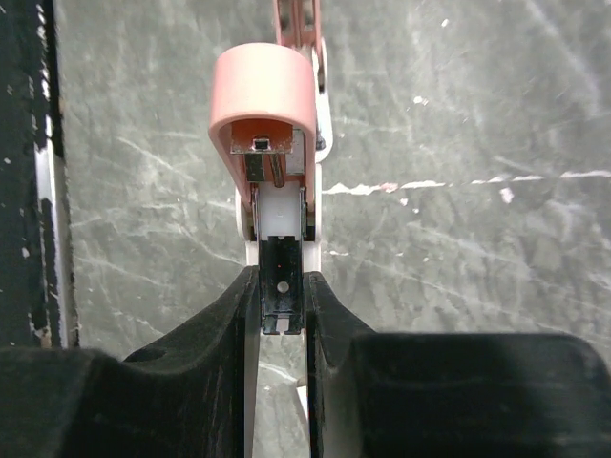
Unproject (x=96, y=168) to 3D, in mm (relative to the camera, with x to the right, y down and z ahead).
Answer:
(-121, -35, 237)

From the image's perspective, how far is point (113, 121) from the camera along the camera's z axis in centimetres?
23.7

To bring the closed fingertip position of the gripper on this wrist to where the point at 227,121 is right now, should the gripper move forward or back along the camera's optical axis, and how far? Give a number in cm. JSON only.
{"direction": "back", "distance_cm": 6.6}

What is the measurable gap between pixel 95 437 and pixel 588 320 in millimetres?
280

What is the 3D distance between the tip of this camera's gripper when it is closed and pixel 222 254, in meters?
0.099

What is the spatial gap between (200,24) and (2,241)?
0.171m

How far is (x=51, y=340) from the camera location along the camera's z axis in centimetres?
23.8

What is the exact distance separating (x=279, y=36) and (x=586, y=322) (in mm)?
236

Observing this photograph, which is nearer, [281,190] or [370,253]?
[281,190]

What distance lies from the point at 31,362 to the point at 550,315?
0.885ft

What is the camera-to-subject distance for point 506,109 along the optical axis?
0.787 feet

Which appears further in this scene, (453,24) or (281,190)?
(453,24)

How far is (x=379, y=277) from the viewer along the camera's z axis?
241mm

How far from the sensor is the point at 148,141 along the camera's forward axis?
0.779 ft

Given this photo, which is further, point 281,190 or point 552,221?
point 552,221

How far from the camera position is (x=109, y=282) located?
23.9 centimetres

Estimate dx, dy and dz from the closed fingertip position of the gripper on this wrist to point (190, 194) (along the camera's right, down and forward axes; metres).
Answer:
(-0.059, -0.038, 0.089)

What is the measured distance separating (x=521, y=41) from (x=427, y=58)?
0.184ft

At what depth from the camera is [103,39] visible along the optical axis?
236 mm

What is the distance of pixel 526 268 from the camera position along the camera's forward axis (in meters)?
0.242

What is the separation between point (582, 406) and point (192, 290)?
227 millimetres

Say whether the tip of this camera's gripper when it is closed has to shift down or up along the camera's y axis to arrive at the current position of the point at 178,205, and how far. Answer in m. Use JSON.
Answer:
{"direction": "up", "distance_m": 0.031}

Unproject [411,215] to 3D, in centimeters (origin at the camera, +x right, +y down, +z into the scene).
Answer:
(6.1, -0.8, 24.0)

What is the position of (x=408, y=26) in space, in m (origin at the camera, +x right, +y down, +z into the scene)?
(0.059, -0.117, 0.238)

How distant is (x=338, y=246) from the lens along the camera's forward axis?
24.0 cm
